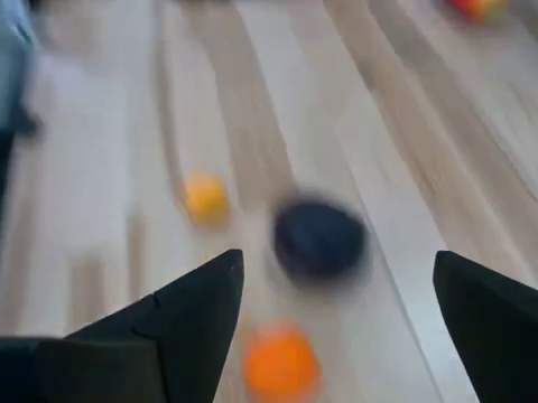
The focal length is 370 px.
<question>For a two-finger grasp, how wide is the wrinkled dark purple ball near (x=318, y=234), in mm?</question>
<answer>about 53 mm</answer>
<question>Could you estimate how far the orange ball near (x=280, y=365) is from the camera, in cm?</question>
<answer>about 19.2 cm</answer>
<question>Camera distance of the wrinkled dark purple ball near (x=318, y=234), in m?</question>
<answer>about 0.200 m</answer>
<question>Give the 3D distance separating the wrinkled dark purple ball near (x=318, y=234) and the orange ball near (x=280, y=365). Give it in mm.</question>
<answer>about 72 mm</answer>
